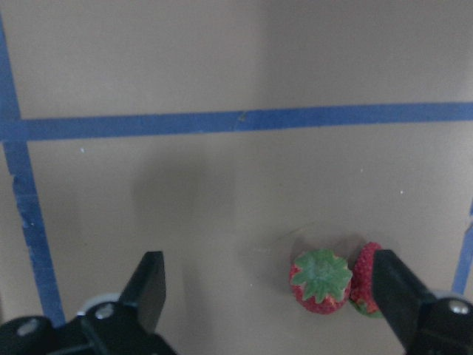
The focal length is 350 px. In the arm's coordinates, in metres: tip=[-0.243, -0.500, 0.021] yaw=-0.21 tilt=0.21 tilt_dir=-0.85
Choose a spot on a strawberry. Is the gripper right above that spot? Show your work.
Strawberry: pixel (319, 275)
Spot straight below the gripper: (256, 233)
Gap right in the image ≈ 0.026 m
Gap up in the image ≈ -0.012 m
Image right, in the arm's axes = (cos(yaw), sin(yaw)) = (cos(-0.21), sin(-0.21)) = (0.978, -0.208)
Image up, in the arm's axes = (-sin(yaw), cos(yaw)) = (0.208, 0.978)
Move = gap right × image right + gap up × image up = 0.026 × (0.978, -0.208) + (-0.012) × (0.208, 0.978) = (0.023, -0.017) m
Target = tip + move = (-0.243, -0.500) + (0.023, -0.017) = (-0.220, -0.517) m
Distance to move = √(0.023² + (-0.017)²) = 0.029 m
Lined up (within 0.02 m)? 0.029 ≥ 0.02, so no
